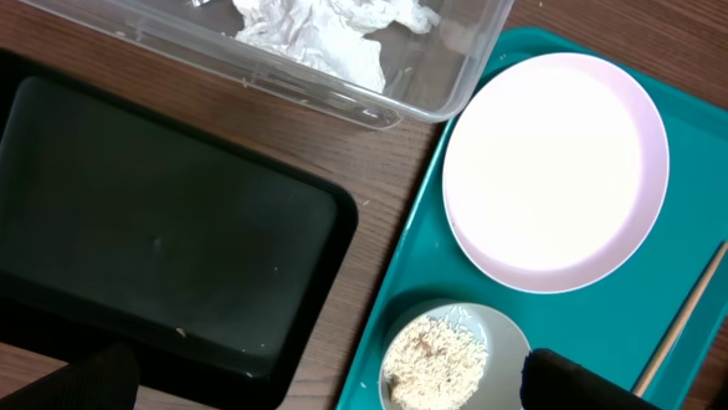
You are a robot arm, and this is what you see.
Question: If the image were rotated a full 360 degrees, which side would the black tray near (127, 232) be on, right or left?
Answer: left

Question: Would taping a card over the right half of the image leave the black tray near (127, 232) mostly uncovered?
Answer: yes

